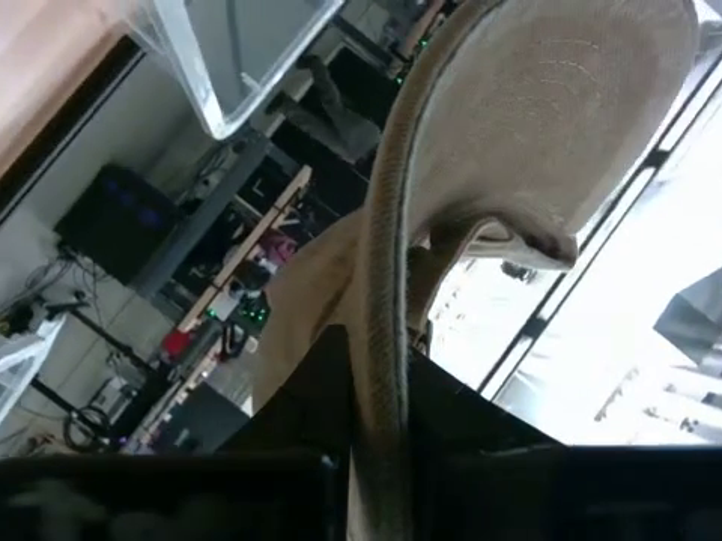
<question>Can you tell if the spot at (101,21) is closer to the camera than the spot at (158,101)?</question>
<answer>yes</answer>
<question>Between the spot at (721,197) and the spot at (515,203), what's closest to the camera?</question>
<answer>In the comparison between the spot at (721,197) and the spot at (515,203), the closer to the camera is the spot at (515,203).</answer>
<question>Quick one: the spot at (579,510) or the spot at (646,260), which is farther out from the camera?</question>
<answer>Given the spot at (646,260) and the spot at (579,510), the farther one from the lens is the spot at (646,260).</answer>
